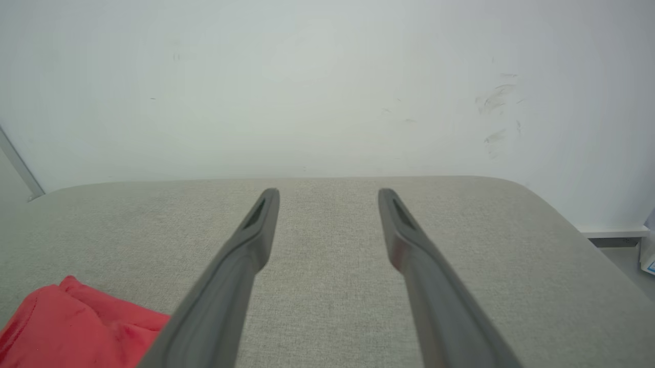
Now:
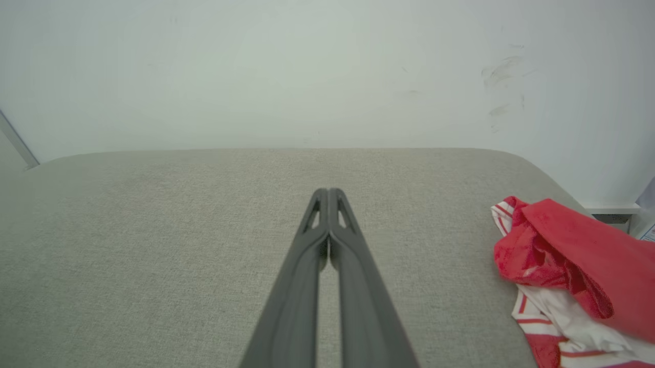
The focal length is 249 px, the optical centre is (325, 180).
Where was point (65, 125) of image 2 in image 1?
[70, 155]
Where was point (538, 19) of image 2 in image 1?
[528, 49]
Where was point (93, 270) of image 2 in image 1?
hidden
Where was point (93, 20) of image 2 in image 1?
[101, 57]
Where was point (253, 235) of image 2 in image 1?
hidden
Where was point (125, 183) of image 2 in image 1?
[122, 217]
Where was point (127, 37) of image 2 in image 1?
[132, 73]
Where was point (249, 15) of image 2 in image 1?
[249, 52]
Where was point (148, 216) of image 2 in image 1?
[142, 252]
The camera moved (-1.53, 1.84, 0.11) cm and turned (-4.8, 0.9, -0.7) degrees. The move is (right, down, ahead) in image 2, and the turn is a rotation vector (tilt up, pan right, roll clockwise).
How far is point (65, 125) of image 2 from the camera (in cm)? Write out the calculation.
In image 1: (70, 155)
Lens distortion: too large to triangulate
Depth ≈ 73.7 cm
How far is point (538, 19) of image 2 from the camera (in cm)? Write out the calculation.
In image 1: (528, 49)
Lens distortion: too large to triangulate
Depth ≈ 48.6 cm
